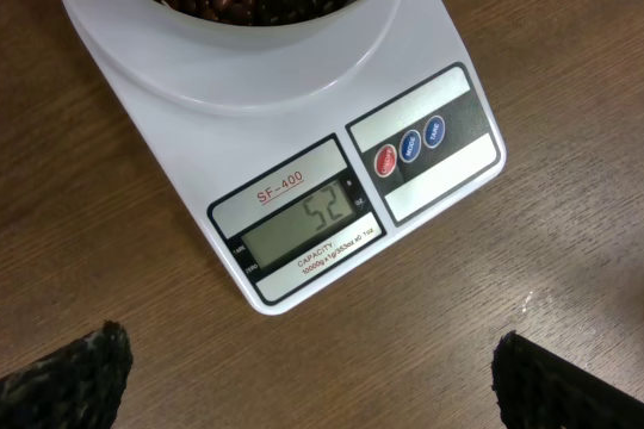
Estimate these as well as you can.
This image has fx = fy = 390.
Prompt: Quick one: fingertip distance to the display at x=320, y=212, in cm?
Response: ~9.3 centimetres

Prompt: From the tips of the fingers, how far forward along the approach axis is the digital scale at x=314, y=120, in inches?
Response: ~4.1 inches

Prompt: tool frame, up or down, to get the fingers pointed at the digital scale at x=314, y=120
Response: up

